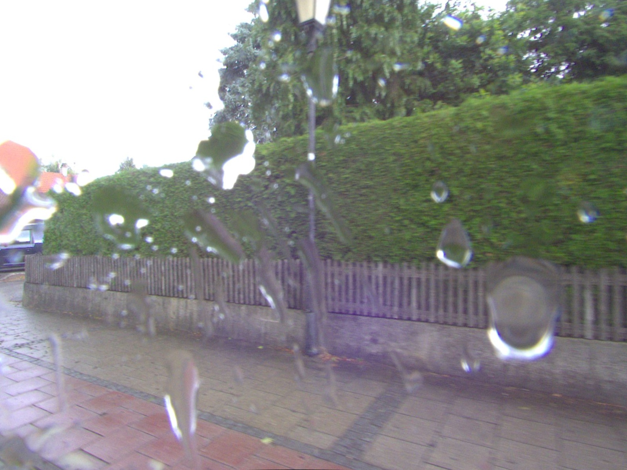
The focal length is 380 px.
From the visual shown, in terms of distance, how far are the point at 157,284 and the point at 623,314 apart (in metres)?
5.67

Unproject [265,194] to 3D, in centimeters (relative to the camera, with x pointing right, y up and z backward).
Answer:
(-63, 50, -492)

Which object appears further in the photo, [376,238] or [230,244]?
[230,244]

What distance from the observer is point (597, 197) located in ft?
10.4

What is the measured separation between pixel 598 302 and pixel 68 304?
8152 millimetres

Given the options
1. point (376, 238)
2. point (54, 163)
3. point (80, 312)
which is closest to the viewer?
point (376, 238)

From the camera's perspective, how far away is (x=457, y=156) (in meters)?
3.69

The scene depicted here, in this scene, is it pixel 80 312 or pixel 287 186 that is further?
pixel 80 312

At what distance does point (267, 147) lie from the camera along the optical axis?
5037 mm

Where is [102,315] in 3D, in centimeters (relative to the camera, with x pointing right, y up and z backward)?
(-372, -136, -659)

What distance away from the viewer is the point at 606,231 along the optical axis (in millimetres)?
3149

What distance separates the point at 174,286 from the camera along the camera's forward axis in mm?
5857

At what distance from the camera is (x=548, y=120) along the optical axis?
3368 millimetres

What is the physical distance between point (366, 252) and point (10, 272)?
14.8 meters

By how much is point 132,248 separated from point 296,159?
346 centimetres

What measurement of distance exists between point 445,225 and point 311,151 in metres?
1.67

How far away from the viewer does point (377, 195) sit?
161 inches

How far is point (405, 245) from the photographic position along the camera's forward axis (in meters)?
3.97

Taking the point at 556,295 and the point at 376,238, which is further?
the point at 376,238

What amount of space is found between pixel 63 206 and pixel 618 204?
29.5 ft

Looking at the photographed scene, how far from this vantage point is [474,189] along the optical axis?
11.9 ft

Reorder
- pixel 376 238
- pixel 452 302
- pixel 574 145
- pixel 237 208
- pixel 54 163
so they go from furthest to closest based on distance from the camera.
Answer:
1. pixel 54 163
2. pixel 237 208
3. pixel 376 238
4. pixel 452 302
5. pixel 574 145

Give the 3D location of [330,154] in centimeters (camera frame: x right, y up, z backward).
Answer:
(19, 88, -441)
